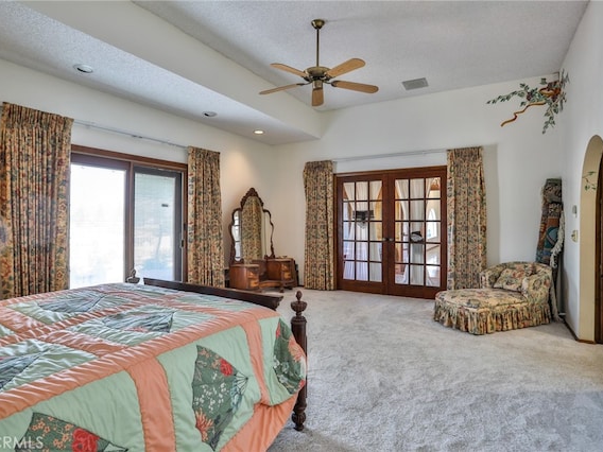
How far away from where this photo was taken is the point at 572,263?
4.00 meters

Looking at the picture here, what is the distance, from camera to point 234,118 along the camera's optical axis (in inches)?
197

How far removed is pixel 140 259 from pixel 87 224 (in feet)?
2.73

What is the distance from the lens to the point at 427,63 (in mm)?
4494

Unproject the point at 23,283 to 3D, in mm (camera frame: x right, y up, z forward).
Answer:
(-2600, -541, 3189)

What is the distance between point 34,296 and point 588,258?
189 inches

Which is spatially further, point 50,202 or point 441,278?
point 441,278

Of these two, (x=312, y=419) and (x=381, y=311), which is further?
(x=381, y=311)

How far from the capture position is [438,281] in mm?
5578

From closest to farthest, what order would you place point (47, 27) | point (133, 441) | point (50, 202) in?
point (133, 441), point (47, 27), point (50, 202)

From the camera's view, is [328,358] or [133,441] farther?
[328,358]

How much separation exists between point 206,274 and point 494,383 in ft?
12.5

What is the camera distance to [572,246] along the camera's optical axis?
13.1 feet

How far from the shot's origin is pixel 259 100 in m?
4.75

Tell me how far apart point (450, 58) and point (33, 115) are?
4.64m

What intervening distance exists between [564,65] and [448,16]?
79.1 inches

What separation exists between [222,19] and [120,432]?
3521 mm

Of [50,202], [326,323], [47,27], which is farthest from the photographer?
[326,323]

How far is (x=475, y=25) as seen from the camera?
3.66 meters

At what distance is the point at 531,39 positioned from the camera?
13.0 feet

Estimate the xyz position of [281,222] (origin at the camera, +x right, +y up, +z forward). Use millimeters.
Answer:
(-393, 73, 6888)

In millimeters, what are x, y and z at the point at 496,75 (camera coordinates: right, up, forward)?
(2634, 2038, 4900)

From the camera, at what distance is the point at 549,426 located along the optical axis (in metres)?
2.19
